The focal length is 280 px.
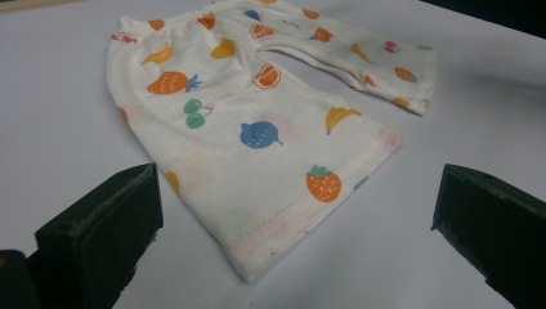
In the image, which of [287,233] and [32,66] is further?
[32,66]

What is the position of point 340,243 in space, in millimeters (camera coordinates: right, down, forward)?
(38, 50, 158)

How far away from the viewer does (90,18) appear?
0.31 meters

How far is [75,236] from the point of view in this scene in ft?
0.17

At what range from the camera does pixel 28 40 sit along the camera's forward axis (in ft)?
0.85

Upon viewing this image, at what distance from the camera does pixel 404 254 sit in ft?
0.52

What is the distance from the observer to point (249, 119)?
21.8cm

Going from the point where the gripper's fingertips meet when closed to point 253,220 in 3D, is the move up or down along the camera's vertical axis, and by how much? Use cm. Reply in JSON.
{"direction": "down", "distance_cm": 3.0}

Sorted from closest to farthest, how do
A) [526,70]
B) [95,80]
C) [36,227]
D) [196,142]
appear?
[36,227] → [196,142] → [95,80] → [526,70]

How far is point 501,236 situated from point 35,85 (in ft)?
0.97

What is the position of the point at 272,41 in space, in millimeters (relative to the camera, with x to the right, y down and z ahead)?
(-1, -120, 296)

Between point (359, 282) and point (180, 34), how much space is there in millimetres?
277

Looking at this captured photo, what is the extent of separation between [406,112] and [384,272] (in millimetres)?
159

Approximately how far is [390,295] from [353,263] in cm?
2.3

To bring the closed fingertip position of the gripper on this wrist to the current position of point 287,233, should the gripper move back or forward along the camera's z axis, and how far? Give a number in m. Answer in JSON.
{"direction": "forward", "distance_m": 0.040}

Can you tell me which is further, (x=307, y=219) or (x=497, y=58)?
(x=497, y=58)

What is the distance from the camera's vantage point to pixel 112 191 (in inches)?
2.56

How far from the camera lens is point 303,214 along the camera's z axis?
16.5cm

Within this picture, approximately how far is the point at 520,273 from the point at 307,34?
1.073 ft

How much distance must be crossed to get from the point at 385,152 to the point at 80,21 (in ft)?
1.10

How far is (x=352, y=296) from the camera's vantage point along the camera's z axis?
0.456 feet

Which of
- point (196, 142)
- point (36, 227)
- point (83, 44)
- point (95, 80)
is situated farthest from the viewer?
point (83, 44)

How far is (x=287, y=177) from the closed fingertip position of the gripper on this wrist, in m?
0.07

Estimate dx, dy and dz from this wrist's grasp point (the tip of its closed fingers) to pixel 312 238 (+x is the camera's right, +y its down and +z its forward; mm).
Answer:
(13, 40, 44)

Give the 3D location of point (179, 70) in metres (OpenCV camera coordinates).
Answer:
(-0.083, -0.076, 0.249)

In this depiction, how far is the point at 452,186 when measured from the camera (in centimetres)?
7.9
